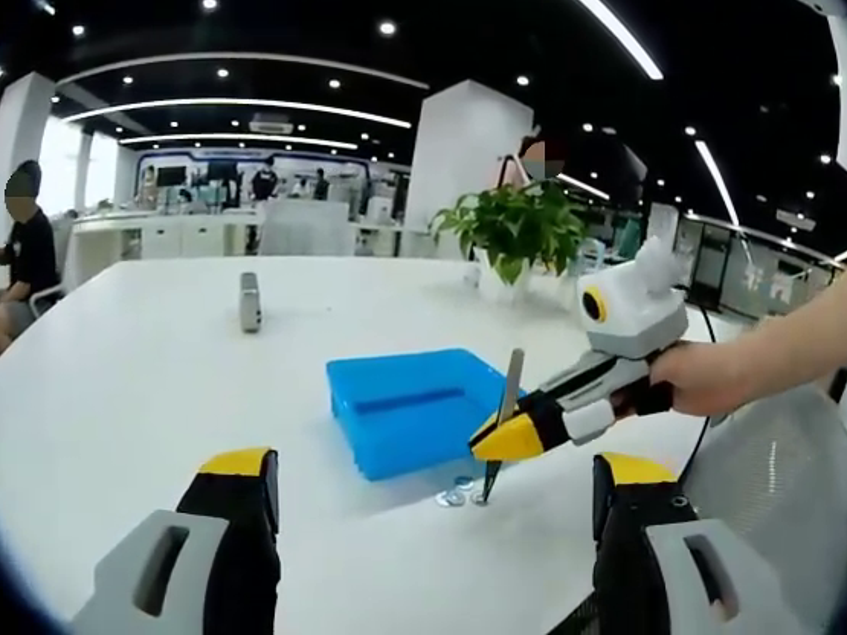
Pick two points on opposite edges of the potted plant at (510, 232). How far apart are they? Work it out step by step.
Actual size ~ 23.8 cm
Edges: (491, 189), (529, 274)
Size in pixels = sqrt((529 - 491)**2 + (274 - 189)**2) = 93 px
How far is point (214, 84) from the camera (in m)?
2.78
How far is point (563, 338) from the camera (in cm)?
62.9
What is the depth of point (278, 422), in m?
0.27
